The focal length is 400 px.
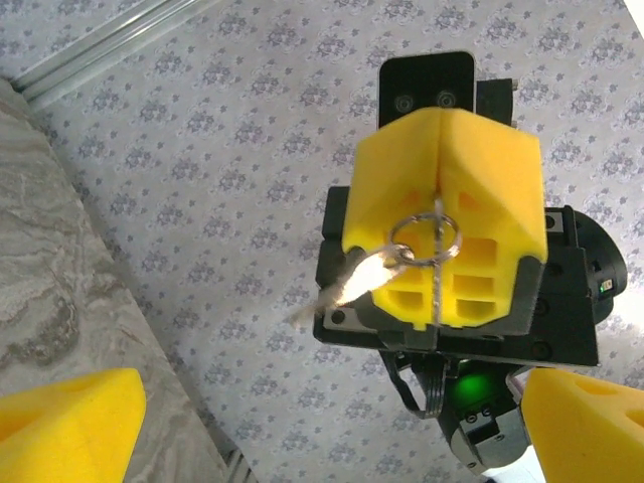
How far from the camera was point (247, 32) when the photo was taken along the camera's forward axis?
67.8 cm

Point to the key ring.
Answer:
(427, 239)

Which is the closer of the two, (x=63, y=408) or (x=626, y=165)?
(x=63, y=408)

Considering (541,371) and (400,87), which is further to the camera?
(400,87)

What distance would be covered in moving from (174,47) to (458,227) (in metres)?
0.744

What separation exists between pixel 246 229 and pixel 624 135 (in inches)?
26.16

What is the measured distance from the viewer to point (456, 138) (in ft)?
0.276

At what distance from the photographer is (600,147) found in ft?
2.168

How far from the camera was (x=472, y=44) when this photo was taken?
662mm

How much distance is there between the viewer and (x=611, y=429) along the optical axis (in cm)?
6.5

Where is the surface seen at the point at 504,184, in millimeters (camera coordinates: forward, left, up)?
(88, -40, 13)

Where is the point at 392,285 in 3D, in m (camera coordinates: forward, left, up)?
(0.113, -0.019, -0.012)

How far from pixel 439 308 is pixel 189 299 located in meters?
0.662

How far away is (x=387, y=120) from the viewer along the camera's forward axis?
17.6 centimetres

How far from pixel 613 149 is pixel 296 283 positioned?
58.6 cm

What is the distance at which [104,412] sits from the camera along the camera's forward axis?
79 millimetres

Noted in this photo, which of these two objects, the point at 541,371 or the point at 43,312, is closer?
the point at 541,371

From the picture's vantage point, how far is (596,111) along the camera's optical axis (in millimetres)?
658
